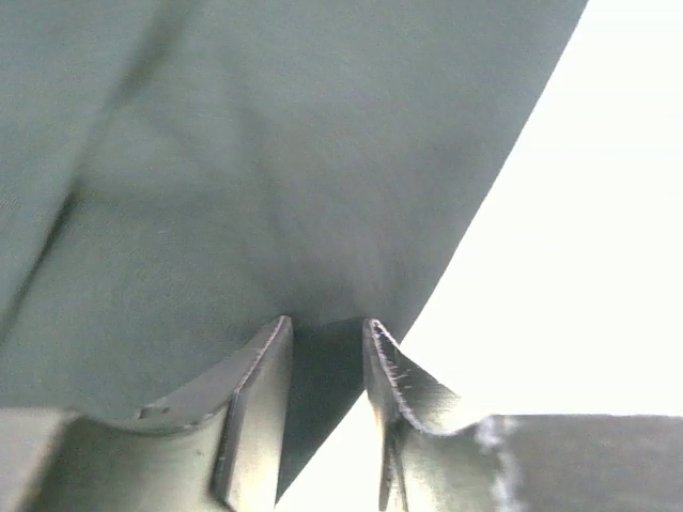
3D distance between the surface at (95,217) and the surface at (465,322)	0.143 m
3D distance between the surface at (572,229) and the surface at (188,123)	0.157 m
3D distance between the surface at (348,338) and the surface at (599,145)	0.130 m
